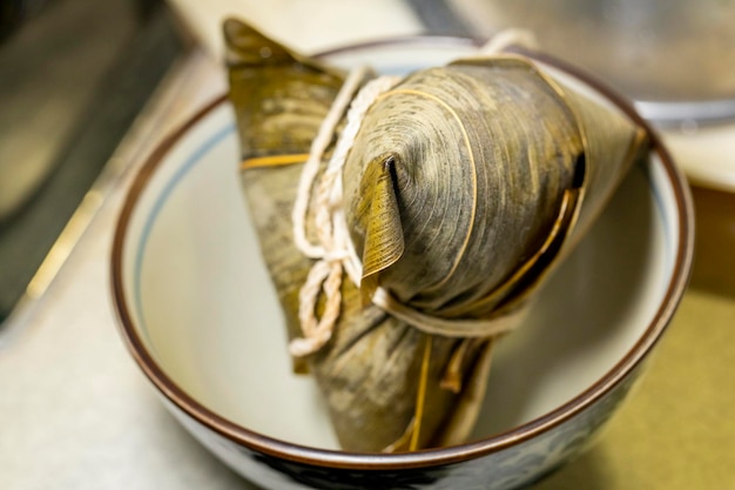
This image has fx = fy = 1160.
As the crow flies, the point at (x=680, y=363) to the brown bowl rim @ (x=431, y=454) is 12 centimeters.
In this photo, of the point at (x=548, y=316) and the brown bowl rim @ (x=431, y=454), the one closer to the camera is the brown bowl rim @ (x=431, y=454).
A string stretched from the point at (x=548, y=316) to the point at (x=639, y=34) would measure 9 centimeters.
Looking through the camera, the point at (x=680, y=363) is about 34 centimeters away.
